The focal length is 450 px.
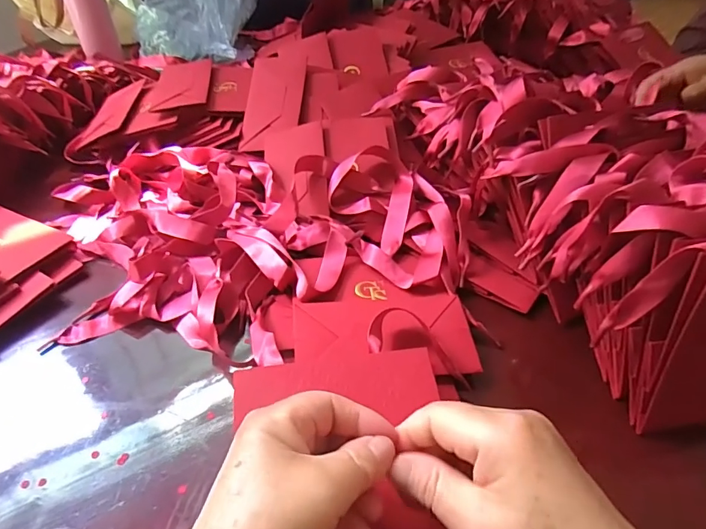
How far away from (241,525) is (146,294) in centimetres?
28.3

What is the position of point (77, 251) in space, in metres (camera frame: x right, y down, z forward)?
(-0.289, -0.014, 0.449)

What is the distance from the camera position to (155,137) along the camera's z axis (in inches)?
21.70

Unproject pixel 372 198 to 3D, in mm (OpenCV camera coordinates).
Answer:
(19, -67, 460)

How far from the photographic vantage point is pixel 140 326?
0.395 metres

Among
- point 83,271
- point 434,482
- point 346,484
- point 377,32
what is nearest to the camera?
point 346,484

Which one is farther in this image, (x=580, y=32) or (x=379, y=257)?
(x=580, y=32)

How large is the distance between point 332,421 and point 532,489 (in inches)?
3.71

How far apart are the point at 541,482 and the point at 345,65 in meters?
0.568

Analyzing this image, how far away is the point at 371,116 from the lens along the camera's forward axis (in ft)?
1.736

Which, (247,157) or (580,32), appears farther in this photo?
(580,32)

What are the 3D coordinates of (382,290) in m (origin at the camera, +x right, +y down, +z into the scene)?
(0.026, 0.023, 0.398)

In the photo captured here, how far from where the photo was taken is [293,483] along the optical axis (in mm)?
185

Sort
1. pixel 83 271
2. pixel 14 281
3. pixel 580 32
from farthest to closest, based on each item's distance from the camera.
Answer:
pixel 580 32
pixel 83 271
pixel 14 281

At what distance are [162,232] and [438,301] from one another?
27.5cm

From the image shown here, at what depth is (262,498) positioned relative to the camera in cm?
18.2

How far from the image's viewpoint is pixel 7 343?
1.234ft

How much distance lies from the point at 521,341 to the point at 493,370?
0.046 metres

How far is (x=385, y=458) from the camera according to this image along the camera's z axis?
224 millimetres

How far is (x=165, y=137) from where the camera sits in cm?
55.2

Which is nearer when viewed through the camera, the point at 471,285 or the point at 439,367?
the point at 439,367

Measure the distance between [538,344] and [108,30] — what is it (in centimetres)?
88.1

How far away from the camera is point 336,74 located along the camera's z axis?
57.0 cm
